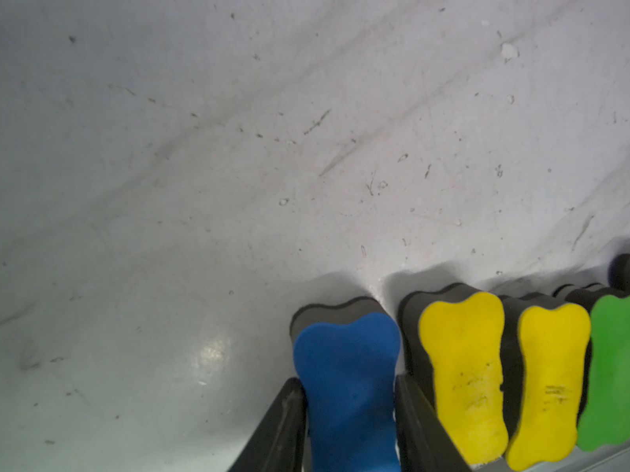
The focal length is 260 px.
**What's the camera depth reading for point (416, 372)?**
~102 mm.

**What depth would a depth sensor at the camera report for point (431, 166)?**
~104 mm.

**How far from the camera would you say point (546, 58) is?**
~103 mm.

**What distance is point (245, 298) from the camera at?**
~103 mm.

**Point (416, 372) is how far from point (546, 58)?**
~135 mm.

